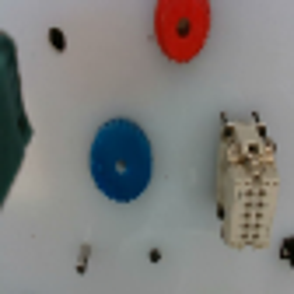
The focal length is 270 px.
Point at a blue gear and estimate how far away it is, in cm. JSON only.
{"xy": [120, 159], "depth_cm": 30.1}
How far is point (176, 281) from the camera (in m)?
0.377
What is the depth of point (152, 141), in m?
0.305
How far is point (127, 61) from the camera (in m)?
0.272
